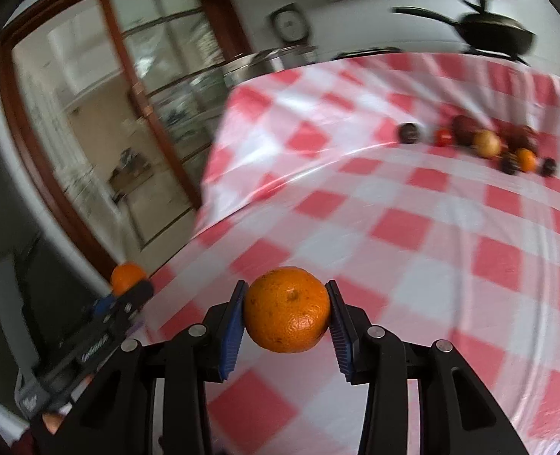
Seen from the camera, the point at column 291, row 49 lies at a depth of 87.4 cm.
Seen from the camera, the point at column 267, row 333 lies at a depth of 9.0 cm.
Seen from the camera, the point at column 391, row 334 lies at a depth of 6.9 cm.
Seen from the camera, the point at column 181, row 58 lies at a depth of 113.3 cm.
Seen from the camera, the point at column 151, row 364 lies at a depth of 6.1 cm.
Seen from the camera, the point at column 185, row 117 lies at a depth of 129.7 cm.
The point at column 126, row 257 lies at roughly 193.1 cm from the camera.
